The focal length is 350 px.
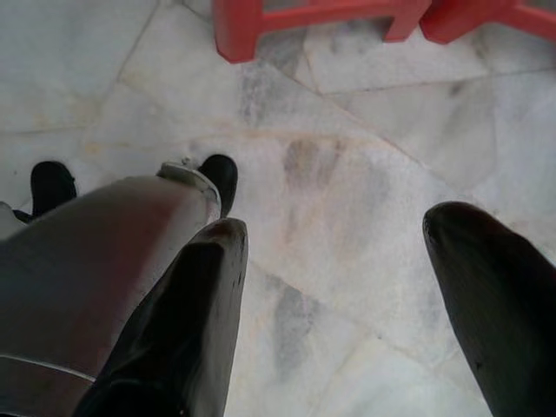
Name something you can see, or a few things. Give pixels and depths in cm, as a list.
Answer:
- marble floor (348,129): 63.9 cm

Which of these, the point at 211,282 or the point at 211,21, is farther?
the point at 211,21

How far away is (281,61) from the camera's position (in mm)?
615

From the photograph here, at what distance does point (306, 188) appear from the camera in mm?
651

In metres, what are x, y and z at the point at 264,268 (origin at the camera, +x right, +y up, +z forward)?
(-0.026, -0.119, 0.671)

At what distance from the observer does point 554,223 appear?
2.268 ft

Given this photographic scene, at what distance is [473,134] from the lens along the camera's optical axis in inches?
25.86

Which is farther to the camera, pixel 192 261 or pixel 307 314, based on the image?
pixel 307 314

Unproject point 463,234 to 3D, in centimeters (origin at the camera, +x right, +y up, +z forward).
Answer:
(4.3, -0.6, 8.2)

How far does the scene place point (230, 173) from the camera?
62.2 centimetres

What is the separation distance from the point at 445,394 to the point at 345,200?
47.0 centimetres

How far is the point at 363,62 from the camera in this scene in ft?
2.044

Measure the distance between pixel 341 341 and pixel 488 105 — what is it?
1.747 feet

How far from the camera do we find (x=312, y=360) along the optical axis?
707mm

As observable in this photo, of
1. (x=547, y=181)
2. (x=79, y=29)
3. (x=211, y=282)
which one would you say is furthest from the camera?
(x=547, y=181)

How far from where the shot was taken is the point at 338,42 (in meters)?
0.615

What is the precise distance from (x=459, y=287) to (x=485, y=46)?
714 mm

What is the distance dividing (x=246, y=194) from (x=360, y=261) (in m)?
0.254
